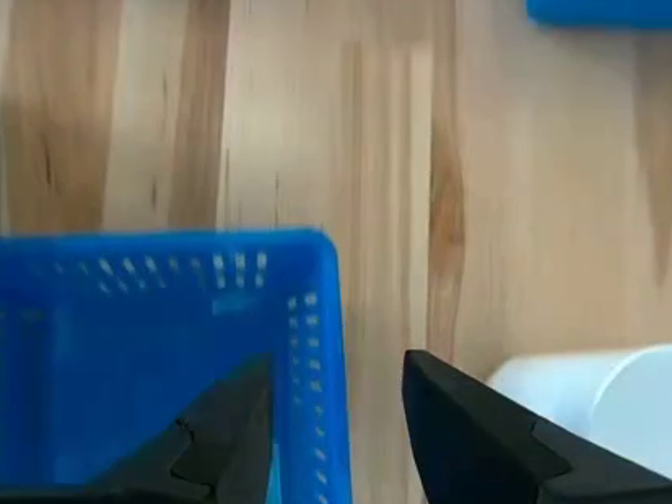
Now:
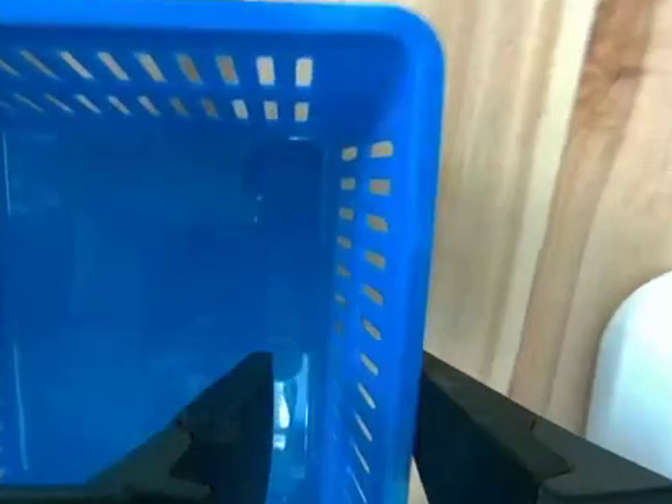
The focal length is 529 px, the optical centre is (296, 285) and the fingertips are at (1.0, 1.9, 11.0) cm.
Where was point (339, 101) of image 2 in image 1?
[281, 274]
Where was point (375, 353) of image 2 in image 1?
[323, 418]
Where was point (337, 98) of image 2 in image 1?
[280, 272]
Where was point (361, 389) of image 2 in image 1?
[318, 447]
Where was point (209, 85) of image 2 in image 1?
[205, 270]
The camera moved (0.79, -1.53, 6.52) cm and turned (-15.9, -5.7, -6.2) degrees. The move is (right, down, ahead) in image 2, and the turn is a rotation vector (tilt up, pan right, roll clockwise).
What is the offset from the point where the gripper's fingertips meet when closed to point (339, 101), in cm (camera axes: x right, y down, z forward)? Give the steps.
Same point in image 1: (281, 274)
Lens distortion: small
Without the rotation = (281, 274) rotated by (15.9, 5.7, 6.2) degrees = (344, 124)
Parallax in y = 124 − 101 = 23 px
Pixels from centre = 124 − 285 = -161 px
Depth = (focal length × move down − pixels from centre × move ahead) ÷ parallax = (529 × (-1.53) − (-161) × 6.52) ÷ 23 = (-809.37 − (-1049.72)) ÷ 23 = 240.35 ÷ 23 = 10.4 cm
Right of the camera = (x − centre x) × depth ÷ focal length = (339 − 296) × 10.4 ÷ 529 = 0.8 cm
Down from the camera = (y − centre y) × depth ÷ focal length = (101 − 285) × 10.4 ÷ 529 = -3.6 cm
From the fingertips = (right, down, depth) − fingertips = (0.8, -3.6, 10.4) − (1.0, 1.9, 11.0) = (-0.2, -5.5, -0.6) cm
Between the fingers? no
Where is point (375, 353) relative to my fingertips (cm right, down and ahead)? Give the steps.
Same point in image 1: (323, 418)
Lens distortion: small
Without the rotation = (323, 418) rotated by (15.9, 5.7, 6.2) degrees = (368, 274)
Parallax in y = 274 − 353 = -79 px
Pixels from centre = 274 − 285 = -11 px
Depth = (focal length × move down − pixels from centre × move ahead) ÷ parallax = (529 × (-1.53) − (-11) × 6.52) ÷ (-79) = (-809.37 − (-71.72)) ÷ (-79) = -737.65 ÷ (-79) = 9.3 cm
Right of the camera = (x − centre x) × depth ÷ focal length = (375 − 296) × 9.3 ÷ 529 = 1.4 cm
Down from the camera = (y − centre y) × depth ÷ focal length = (353 − 285) × 9.3 ÷ 529 = 1.2 cm
From the fingertips = (right, down, depth) − fingertips = (1.4, 1.2, 9.3) − (1.0, 1.9, 11.0) = (0.4, -0.7, -1.7) cm
Between the fingers? maybe
